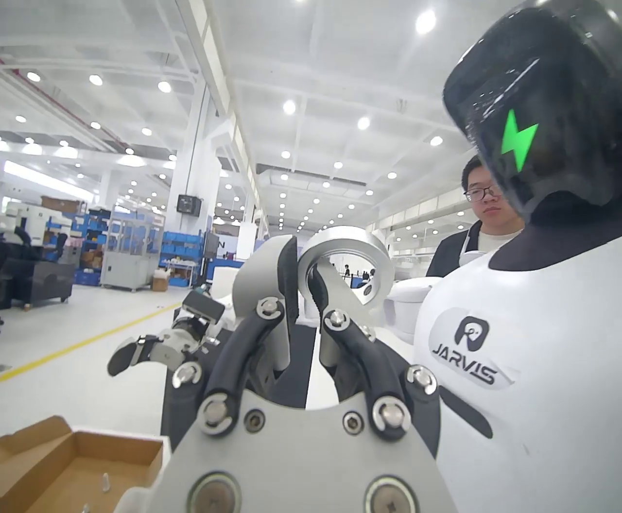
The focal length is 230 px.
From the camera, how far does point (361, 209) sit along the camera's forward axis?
9.830m

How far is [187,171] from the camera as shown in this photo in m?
5.792

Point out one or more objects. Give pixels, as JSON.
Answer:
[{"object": "large metal ring", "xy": [340, 238]}]

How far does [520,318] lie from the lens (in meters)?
0.184

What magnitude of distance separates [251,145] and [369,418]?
28.226ft

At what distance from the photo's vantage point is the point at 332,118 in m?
5.997

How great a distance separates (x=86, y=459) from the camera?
487 millimetres

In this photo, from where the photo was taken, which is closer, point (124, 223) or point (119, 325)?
point (119, 325)

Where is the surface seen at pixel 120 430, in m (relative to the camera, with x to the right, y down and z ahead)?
(-1.205, 1.124, 1.422)

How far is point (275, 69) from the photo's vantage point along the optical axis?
4.966 meters

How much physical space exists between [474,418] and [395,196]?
31.345 ft

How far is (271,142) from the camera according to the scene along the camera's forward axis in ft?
23.857

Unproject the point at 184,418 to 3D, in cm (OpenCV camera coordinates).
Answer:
(-3.2, 4.3, 6.1)

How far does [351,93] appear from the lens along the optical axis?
17.003 ft

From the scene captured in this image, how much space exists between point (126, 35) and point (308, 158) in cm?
530.7

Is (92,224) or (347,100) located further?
(92,224)

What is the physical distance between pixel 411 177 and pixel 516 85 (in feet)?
28.228

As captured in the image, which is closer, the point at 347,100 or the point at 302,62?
the point at 302,62
